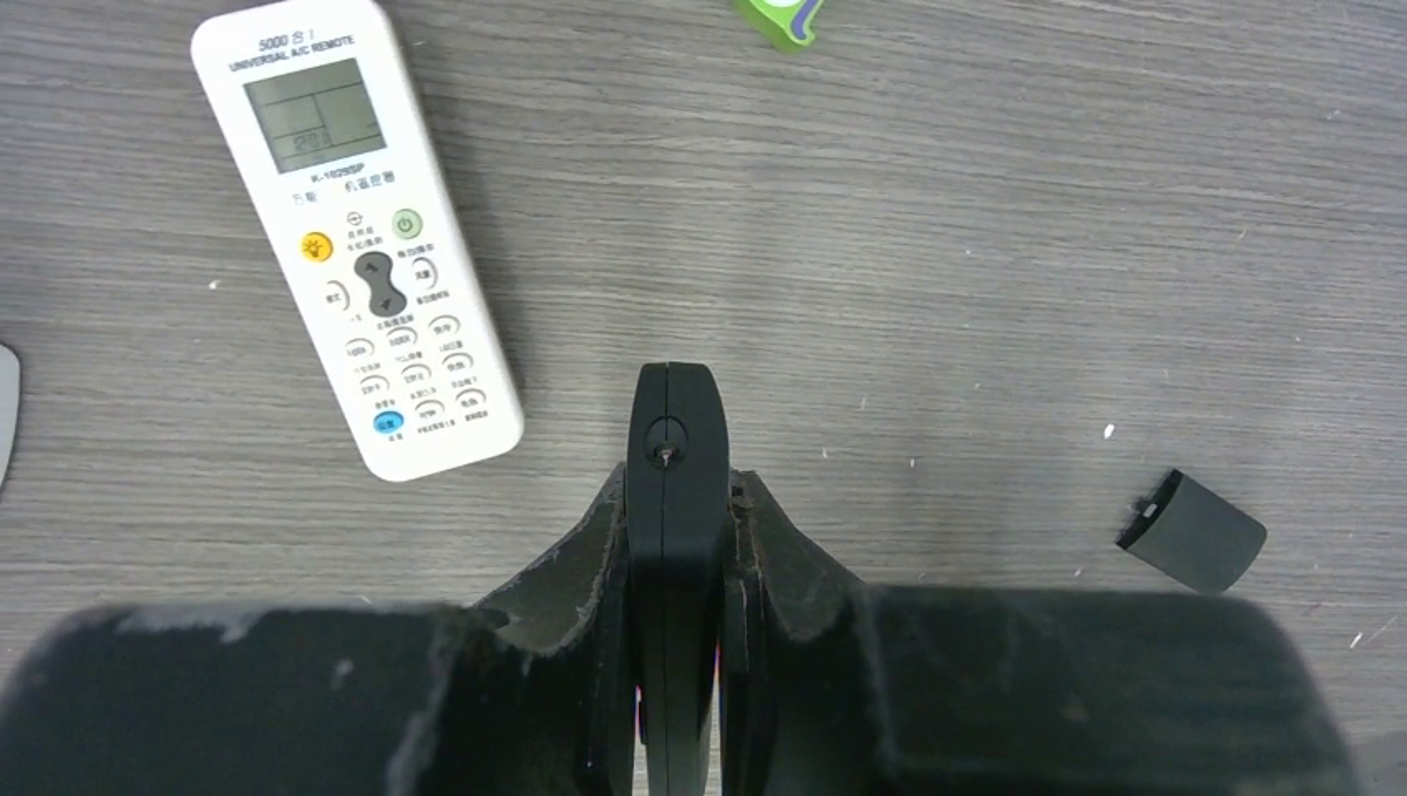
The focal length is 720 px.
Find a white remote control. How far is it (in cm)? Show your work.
Pixel: (301, 65)
Edge pixels: (279, 263), (452, 202)
Apparent span = sqrt((452 - 279)^2 + (263 - 202)^2) = 183 px
Real span: about 4.9 cm
Distance from the camera = focal length * real span / apparent span = 720 * 4.9 / 183 = 19.3 cm
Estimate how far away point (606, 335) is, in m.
0.24
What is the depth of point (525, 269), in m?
0.23
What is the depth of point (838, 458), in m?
0.26
